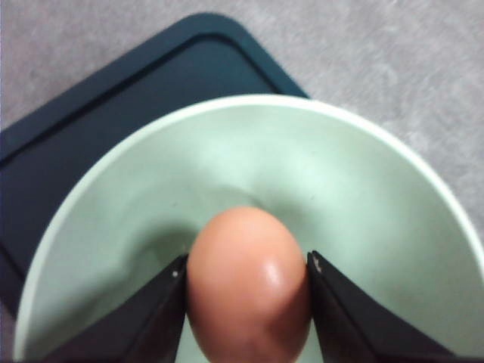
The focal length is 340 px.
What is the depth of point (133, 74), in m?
0.17
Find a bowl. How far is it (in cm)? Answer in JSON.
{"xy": [358, 200], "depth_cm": 13.4}
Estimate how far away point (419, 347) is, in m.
0.07
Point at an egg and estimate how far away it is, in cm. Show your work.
Position in the image: (247, 286)
Edges: (187, 284), (308, 284)
Size in the image = 308 - 187 = 121 px
Real size ≈ 3.7 cm
Depth = focal length · real size / size in the image = 340 · 3.7 / 121 = 10.4 cm
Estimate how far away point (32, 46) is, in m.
0.18
